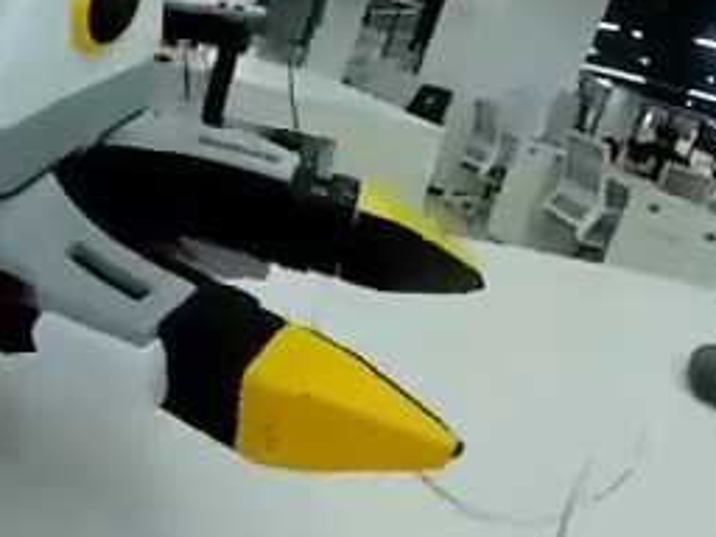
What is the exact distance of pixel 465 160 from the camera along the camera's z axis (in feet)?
14.179

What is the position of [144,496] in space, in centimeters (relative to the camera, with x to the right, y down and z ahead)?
(-8.0, 7.5, 18.9)

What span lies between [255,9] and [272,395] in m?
0.684

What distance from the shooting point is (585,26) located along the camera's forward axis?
429.4 cm

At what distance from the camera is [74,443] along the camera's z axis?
20.4 cm

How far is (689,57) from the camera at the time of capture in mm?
4453

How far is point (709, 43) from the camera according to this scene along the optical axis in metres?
4.212

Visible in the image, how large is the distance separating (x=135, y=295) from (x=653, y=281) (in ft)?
2.526

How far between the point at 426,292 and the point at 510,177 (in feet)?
12.051

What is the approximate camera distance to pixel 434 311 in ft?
1.395

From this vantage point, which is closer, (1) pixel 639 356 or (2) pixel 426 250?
(2) pixel 426 250

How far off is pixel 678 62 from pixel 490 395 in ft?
17.632

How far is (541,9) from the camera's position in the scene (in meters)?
4.185

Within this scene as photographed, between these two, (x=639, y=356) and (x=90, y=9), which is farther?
(x=639, y=356)

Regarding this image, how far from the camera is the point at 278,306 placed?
1.197 feet

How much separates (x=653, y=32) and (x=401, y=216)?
5.470 m

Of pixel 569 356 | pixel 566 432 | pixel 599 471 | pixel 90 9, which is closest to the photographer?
pixel 90 9

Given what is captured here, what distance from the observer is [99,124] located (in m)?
0.156

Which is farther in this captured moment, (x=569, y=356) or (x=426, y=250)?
(x=569, y=356)

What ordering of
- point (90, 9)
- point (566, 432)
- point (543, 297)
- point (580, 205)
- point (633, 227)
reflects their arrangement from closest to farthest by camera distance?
point (90, 9), point (566, 432), point (543, 297), point (633, 227), point (580, 205)

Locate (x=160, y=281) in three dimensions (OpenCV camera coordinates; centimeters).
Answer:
(-4.5, 0.2, 12.9)

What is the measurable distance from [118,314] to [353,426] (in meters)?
0.056

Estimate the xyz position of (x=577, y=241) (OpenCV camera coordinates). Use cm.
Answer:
(118.9, -15.6, 307.8)
